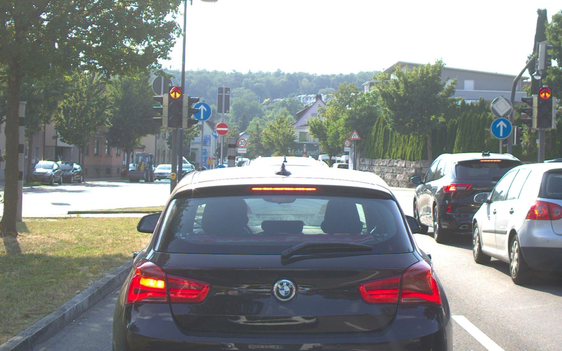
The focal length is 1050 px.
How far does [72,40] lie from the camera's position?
51.8 ft

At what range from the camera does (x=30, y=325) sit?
8629 millimetres

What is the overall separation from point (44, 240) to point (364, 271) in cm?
1292

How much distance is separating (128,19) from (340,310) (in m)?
11.9

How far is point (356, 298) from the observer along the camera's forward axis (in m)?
4.95

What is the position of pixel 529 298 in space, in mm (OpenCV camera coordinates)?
(2738, 1341, 11558)

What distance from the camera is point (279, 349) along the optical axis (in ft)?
15.8

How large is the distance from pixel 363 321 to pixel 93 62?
11727 mm

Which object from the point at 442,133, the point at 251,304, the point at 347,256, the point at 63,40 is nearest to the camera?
the point at 251,304

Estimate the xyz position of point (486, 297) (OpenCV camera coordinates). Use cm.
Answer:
(226, 133, 1155)

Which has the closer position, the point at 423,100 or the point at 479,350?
the point at 479,350

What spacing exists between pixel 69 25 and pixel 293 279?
11.3 m

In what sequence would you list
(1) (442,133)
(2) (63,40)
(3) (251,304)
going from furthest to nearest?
(1) (442,133) > (2) (63,40) > (3) (251,304)

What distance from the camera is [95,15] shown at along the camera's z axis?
1702cm

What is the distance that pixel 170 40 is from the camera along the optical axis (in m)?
16.8

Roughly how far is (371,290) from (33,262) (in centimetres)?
960

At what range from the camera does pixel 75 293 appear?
1066cm

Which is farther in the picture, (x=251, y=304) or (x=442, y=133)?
(x=442, y=133)

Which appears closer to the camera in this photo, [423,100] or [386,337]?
[386,337]

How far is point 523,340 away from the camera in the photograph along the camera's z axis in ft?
28.8

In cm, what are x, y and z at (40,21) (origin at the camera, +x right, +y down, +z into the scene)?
(-350, -223, 1534)

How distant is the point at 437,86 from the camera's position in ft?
203

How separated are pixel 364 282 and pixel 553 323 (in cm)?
534
